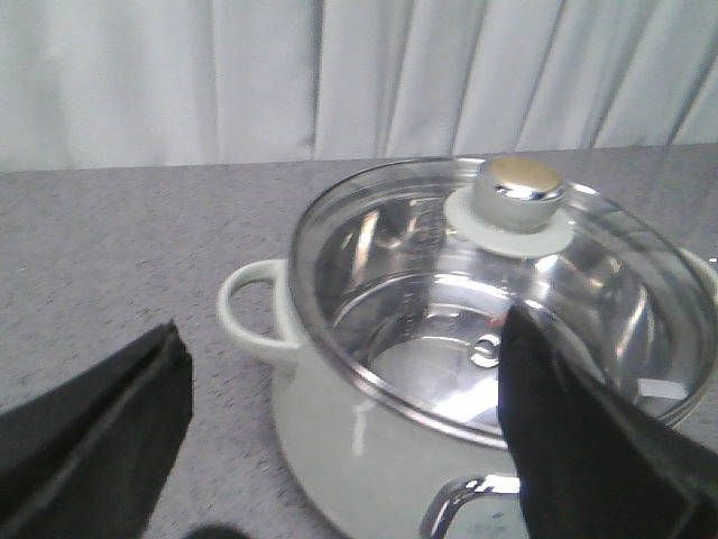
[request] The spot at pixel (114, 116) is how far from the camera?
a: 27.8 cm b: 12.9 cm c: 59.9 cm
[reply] c
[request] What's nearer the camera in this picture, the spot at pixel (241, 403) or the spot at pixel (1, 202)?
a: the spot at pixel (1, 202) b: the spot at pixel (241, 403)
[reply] b
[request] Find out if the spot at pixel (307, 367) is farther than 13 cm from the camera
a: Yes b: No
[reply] a
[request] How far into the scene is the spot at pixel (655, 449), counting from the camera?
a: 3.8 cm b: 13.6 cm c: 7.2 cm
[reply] c
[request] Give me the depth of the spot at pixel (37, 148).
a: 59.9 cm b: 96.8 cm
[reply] a
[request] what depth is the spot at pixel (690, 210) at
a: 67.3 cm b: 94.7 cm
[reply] a
